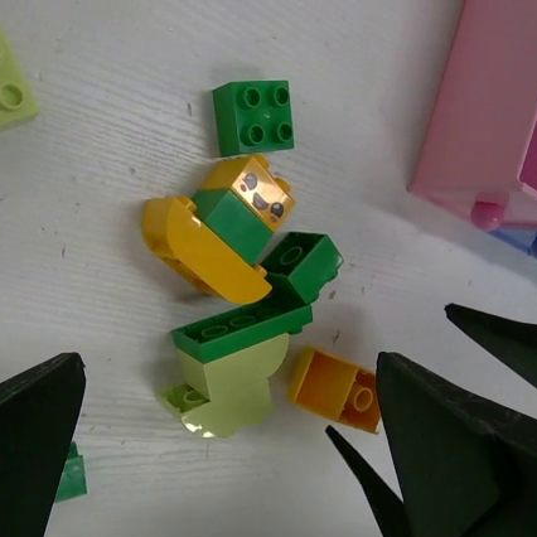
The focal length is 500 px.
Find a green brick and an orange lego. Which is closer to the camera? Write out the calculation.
Green brick: at (251, 110), depth ≈ 22.4 cm
Orange lego: at (333, 387), depth ≈ 26.1 cm
Comparison: 22.4 < 26.1
Closer: green brick
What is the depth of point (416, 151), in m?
0.308
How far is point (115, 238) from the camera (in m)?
0.223
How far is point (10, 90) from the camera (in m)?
0.175
